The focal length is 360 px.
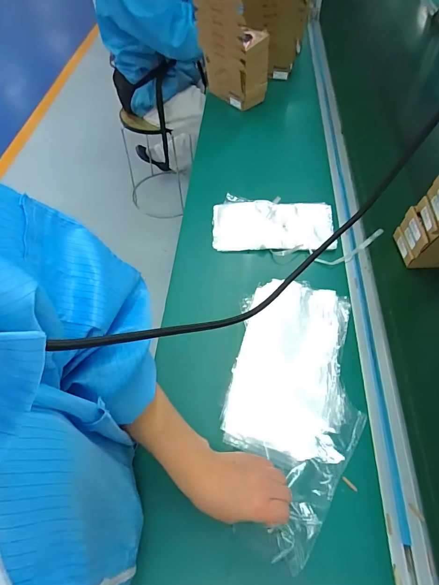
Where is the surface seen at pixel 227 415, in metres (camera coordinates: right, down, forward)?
(0.011, 0.163, 0.475)

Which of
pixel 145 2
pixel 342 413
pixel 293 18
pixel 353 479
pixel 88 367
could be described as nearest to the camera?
pixel 88 367

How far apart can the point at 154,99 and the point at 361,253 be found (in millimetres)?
1082

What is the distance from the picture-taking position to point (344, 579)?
1.251 ft

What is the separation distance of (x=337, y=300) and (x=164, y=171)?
1645 mm

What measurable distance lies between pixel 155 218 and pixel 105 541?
1744 millimetres

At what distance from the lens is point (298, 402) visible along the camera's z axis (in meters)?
0.478

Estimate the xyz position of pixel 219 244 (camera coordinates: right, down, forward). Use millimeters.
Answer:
(0, -88, 657)

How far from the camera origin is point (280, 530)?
40.4 cm

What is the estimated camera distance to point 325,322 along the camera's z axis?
0.544 metres

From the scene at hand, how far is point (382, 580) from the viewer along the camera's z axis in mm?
383

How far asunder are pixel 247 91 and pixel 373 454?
834 millimetres

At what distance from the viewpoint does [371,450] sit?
0.445 meters

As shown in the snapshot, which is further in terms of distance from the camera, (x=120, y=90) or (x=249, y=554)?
(x=120, y=90)

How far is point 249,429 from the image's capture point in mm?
464

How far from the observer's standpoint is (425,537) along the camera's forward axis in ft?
1.340

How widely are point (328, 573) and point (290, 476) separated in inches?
3.84

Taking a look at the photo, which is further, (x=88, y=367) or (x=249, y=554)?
(x=249, y=554)

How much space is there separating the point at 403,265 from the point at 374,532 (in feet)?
1.458

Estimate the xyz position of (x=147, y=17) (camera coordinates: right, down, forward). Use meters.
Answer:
(-0.212, -0.810, 1.058)

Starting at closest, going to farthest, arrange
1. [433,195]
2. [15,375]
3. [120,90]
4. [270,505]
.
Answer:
1. [15,375]
2. [270,505]
3. [433,195]
4. [120,90]

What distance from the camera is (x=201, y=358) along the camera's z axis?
52.1 centimetres

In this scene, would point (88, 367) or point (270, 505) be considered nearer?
point (88, 367)
